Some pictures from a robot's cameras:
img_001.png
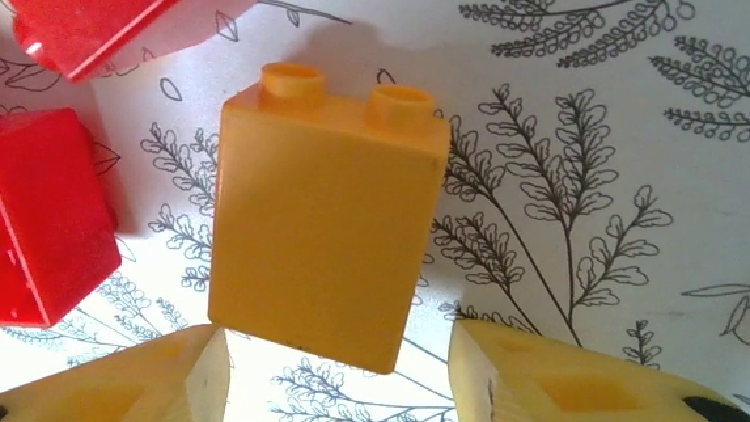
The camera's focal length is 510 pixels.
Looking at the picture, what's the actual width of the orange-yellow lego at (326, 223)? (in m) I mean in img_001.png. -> Approx. 0.030 m.
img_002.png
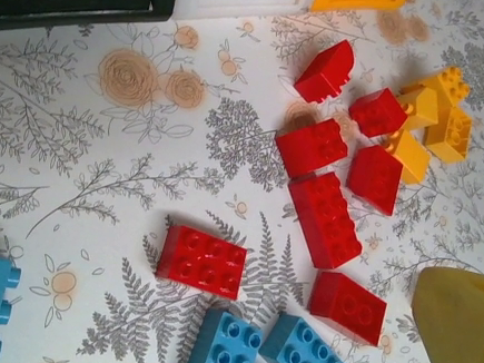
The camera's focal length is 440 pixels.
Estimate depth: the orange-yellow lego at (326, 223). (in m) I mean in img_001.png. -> Approx. 0.070 m.
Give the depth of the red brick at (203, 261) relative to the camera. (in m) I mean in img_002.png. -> Approx. 0.255 m.
